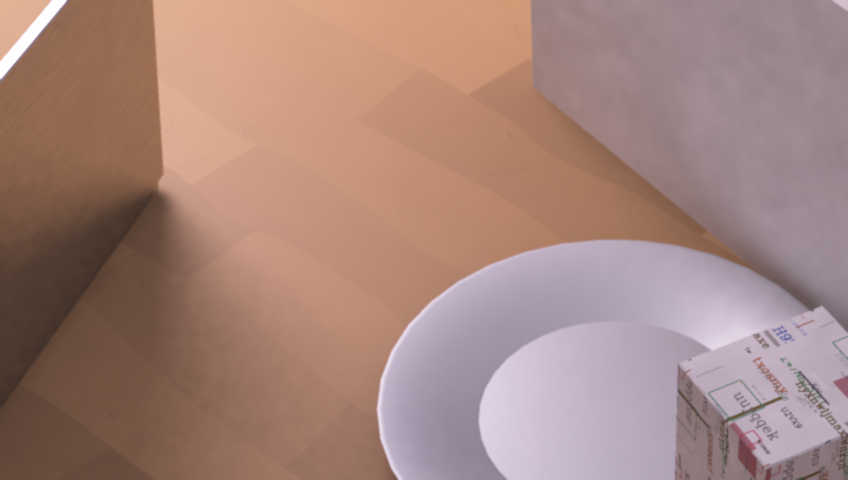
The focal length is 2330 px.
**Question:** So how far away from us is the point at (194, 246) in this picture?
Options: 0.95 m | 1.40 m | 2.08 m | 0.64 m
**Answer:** 1.40 m

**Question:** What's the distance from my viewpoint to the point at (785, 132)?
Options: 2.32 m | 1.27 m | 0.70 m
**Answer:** 1.27 m

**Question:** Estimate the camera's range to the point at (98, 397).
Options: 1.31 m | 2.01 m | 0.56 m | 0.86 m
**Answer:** 1.31 m

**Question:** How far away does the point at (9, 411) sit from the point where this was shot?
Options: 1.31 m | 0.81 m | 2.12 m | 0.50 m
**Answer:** 1.31 m

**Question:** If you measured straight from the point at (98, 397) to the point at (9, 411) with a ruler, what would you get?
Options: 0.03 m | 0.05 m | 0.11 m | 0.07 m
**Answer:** 0.05 m

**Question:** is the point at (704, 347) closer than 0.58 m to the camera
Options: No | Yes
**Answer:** No

